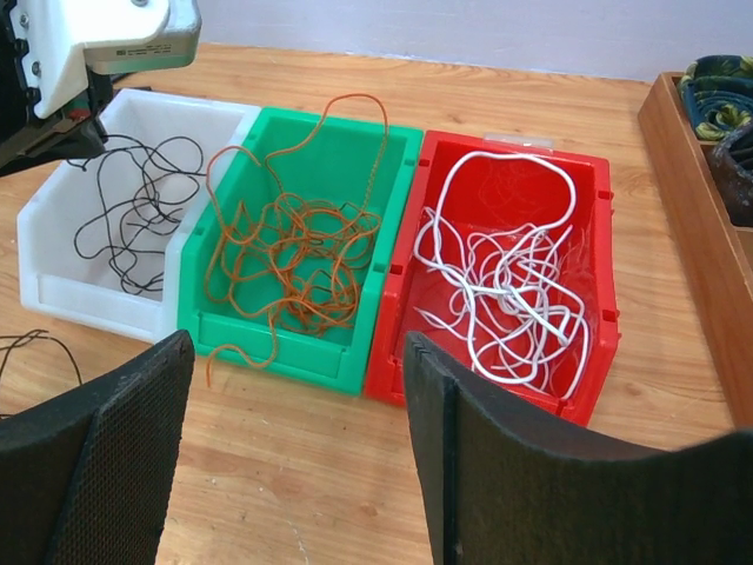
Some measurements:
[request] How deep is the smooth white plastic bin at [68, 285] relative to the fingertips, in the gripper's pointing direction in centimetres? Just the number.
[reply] 13.2
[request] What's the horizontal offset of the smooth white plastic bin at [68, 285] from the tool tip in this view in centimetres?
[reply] 16.1 to the left
